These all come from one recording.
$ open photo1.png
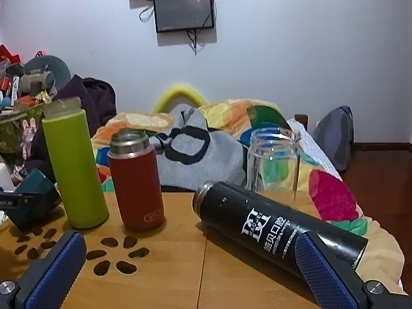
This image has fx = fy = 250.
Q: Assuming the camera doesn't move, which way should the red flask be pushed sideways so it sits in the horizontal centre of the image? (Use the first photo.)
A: right
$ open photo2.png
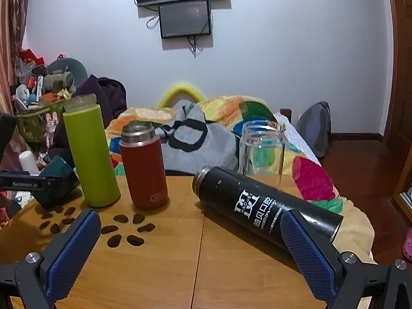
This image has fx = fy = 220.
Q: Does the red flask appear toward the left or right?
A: left
